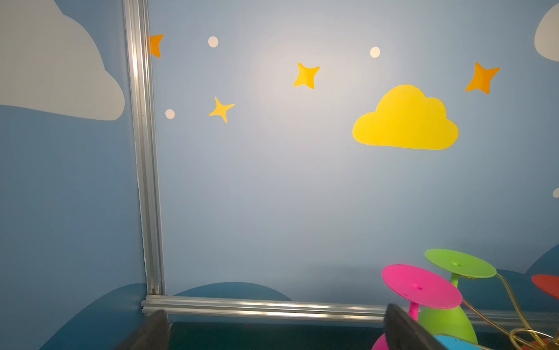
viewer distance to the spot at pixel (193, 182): 0.515 meters
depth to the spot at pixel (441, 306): 0.204 meters
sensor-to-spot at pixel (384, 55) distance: 0.493 meters
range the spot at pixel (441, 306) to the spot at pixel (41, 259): 0.496 meters
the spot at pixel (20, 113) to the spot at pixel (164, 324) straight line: 0.352 meters
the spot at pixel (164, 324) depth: 0.081 meters
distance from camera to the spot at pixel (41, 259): 0.280 meters
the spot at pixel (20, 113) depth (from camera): 0.264 meters
